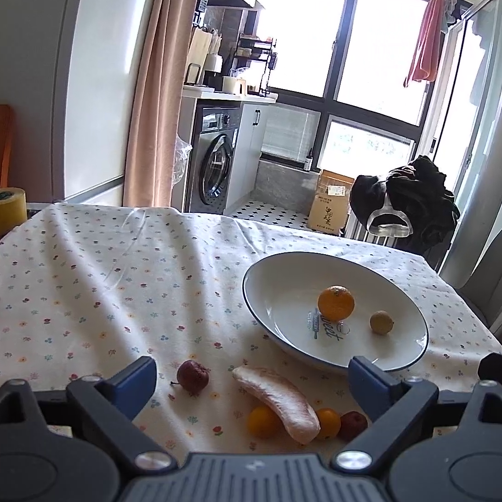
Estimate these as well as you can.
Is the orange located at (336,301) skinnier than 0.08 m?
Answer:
yes
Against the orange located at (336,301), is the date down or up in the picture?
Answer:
down
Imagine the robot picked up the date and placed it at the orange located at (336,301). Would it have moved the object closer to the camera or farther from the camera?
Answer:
farther
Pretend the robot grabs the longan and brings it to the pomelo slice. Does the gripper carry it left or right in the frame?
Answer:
left
